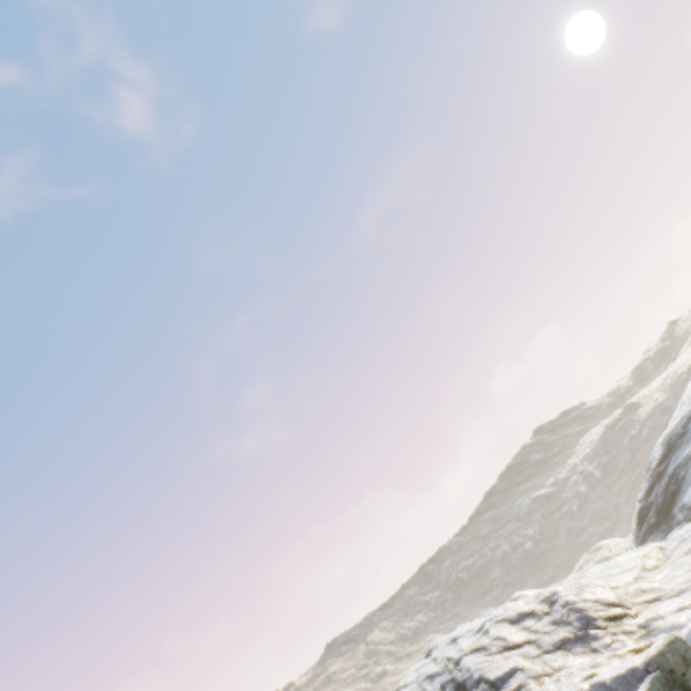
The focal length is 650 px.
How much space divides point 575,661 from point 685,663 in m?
7.20

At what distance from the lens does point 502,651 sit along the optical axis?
62.7ft

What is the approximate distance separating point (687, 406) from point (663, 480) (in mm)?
3864

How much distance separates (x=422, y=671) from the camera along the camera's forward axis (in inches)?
885

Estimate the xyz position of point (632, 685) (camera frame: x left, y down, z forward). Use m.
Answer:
(-5.66, 6.69, 11.78)

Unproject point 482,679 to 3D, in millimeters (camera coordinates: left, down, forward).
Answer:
(-3987, 9689, 17633)

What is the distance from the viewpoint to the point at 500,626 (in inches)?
812

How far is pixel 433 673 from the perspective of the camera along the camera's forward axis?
21.2m

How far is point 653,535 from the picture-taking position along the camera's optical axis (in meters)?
31.1

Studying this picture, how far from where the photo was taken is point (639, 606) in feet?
58.8

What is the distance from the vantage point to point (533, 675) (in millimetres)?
16463

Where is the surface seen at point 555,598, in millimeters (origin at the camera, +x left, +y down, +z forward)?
(-7047, 8471, 20496)

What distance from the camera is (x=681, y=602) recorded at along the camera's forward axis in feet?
53.5

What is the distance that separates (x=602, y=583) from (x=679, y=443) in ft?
39.8

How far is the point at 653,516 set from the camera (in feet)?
103
